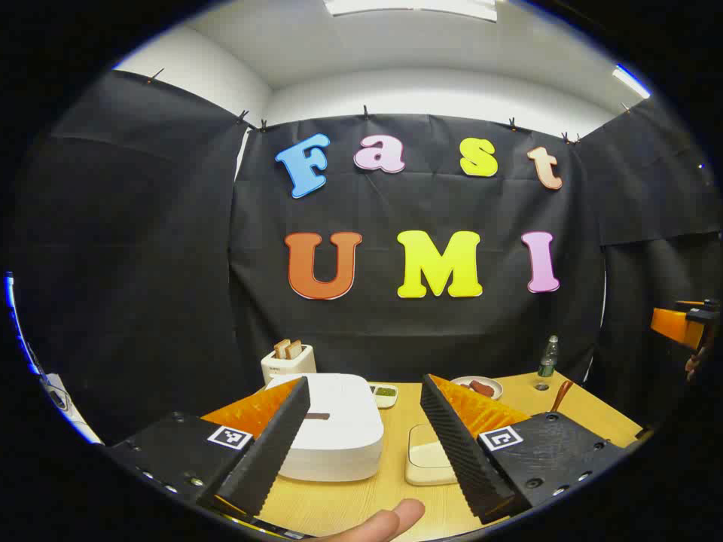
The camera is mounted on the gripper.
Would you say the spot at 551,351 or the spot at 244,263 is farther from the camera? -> the spot at 244,263
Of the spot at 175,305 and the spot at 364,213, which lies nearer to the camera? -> the spot at 175,305
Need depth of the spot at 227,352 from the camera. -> 0.859 metres
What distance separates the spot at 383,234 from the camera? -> 0.927 metres
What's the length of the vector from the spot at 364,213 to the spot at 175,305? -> 0.841 metres
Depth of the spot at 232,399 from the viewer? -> 0.811 metres
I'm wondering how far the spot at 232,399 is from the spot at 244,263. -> 0.697 metres
